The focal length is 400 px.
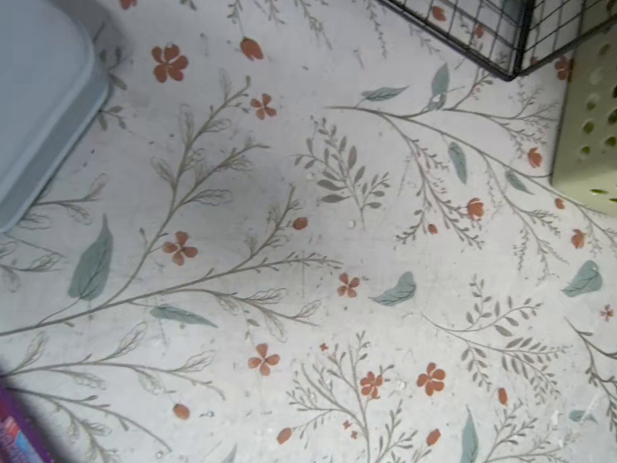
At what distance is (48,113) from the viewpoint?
152 mm

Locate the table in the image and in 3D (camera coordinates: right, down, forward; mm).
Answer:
[366,285], at (30, 27, 206)

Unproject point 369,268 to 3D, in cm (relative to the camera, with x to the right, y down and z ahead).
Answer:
(3.2, 1.9, 20.7)

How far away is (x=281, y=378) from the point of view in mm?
189

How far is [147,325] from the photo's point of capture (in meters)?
0.177

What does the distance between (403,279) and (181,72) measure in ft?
0.472

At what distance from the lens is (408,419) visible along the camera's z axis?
0.204m

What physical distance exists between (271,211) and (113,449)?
12.1cm

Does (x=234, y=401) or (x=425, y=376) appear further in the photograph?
(x=425, y=376)

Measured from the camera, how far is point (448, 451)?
208 mm

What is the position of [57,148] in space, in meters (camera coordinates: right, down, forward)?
(-0.098, -0.030, 0.163)

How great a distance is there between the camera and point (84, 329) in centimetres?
17.1

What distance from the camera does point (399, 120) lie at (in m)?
0.221

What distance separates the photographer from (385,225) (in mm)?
212

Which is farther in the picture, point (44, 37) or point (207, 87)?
point (207, 87)

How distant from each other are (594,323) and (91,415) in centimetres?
28.4

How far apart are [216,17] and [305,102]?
0.055m

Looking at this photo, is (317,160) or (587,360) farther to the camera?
(587,360)
